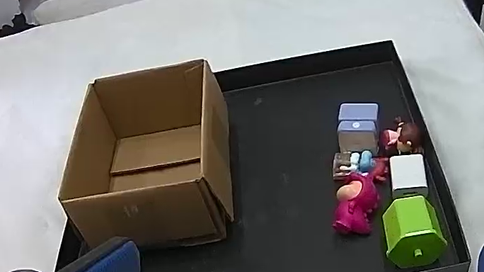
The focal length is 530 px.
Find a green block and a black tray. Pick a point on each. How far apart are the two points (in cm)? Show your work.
Green block: at (416, 241), depth ≈ 46.6 cm
Black tray: at (282, 256), depth ≈ 52.5 cm
Difference in the image plane ≈ 12.8 cm
Depth difference = 52.5 - 46.6 = 5.9 cm
Total distance = √(difference in the image plane² + depth difference²) = √(12.8² + 5.9²) = 14.1 cm
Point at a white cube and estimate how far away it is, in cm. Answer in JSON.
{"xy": [407, 167], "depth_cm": 56.4}
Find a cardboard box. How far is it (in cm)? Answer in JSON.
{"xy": [148, 154], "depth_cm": 64.9}
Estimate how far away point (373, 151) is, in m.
0.593
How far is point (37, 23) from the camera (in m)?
2.023
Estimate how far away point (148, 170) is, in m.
0.629
